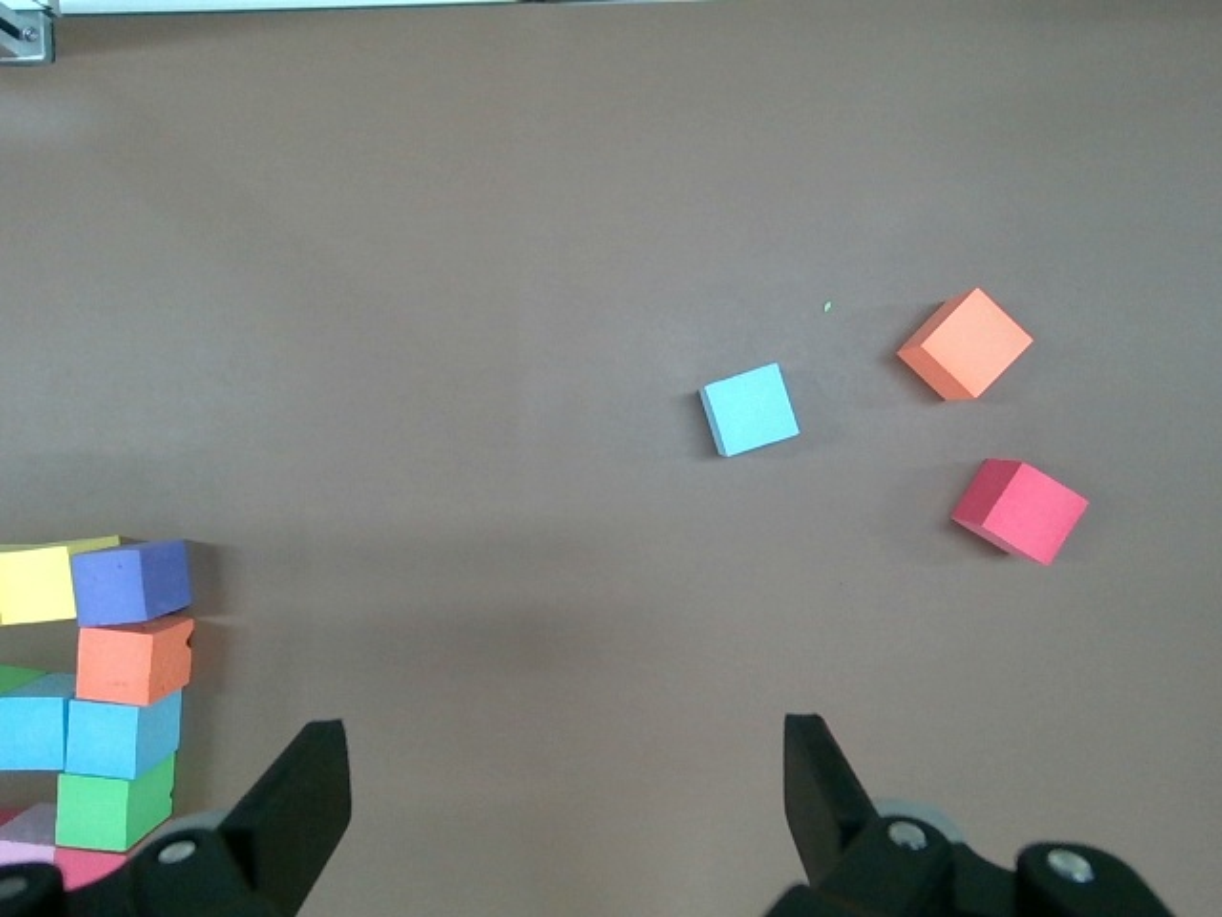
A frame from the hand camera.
Input: Does hugging the left side of the frame give more or less clearance from the orange block at 969,342 than hugging the right side?
Output: more
Input: If someone accidentally deleted half the image and the purple block at 128,583 survived, which half went, right or left?
Output: right
Input: After mirroring the image horizontally, which of the two has the smaller x coordinate, the purple block at 128,583 or the orange block at 969,342?
Output: the orange block
Input: If the light blue foam cube at 749,409 and the yellow block at 35,572 swapped places, which way would the light blue foam cube at 749,409 have to move across the image, left or right?
Output: left
